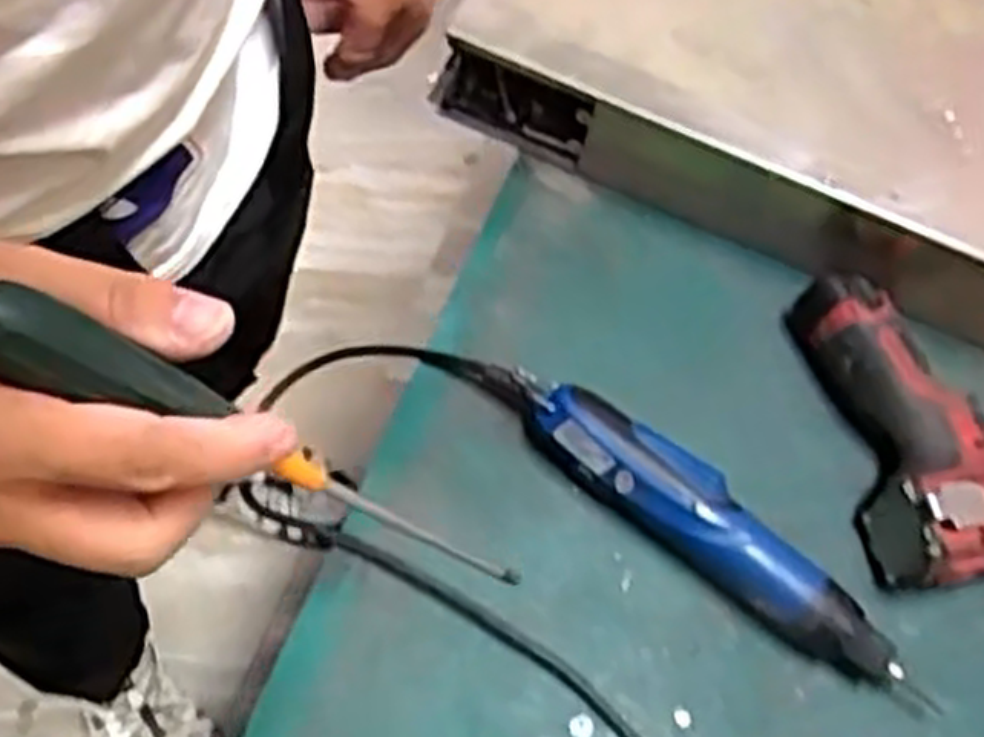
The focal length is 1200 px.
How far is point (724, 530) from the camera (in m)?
0.65
